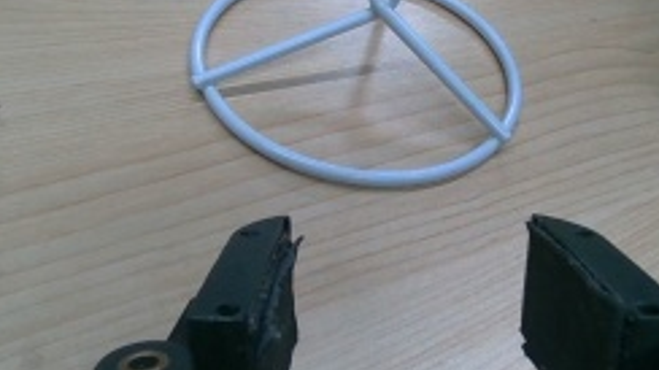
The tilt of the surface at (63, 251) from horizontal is 0°.
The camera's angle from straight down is 41°.
